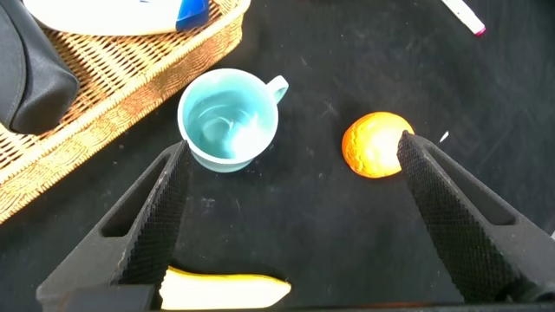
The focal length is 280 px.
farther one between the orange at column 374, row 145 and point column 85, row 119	The orange at column 374, row 145.
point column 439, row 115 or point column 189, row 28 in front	Point column 189, row 28.
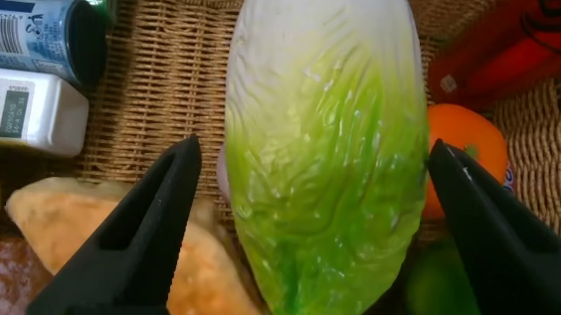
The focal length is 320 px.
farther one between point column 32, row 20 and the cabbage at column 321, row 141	Point column 32, row 20.
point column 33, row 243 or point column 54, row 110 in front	Point column 33, row 243.
